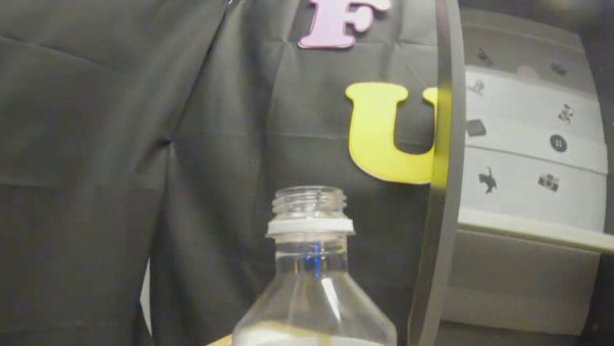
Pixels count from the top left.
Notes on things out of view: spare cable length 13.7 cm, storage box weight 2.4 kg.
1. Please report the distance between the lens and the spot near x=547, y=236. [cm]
26.4
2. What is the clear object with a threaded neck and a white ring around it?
It's a plastic bottle.
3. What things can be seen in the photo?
There's a clear plastic bottle, a pink letter, a yellow letter, black fabric, and a white surface with small dark pictures on it.
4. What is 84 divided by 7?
It's 12.
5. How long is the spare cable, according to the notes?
The spare cable is 13.7 cm long.
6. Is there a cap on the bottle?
No, it's uncapped.
